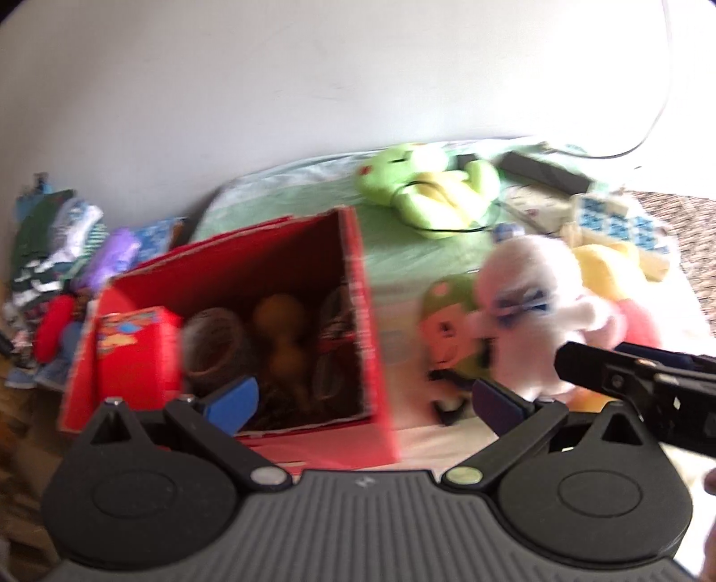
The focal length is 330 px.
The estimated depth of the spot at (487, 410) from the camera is 4.5 inches.
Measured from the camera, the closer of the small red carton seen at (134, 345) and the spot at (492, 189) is the small red carton seen at (134, 345).
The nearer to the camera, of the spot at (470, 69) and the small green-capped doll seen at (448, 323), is the small green-capped doll seen at (448, 323).
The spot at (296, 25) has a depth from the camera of 15.9 inches.
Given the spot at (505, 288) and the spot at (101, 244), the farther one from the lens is the spot at (101, 244).
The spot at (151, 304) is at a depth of 13.3 inches.
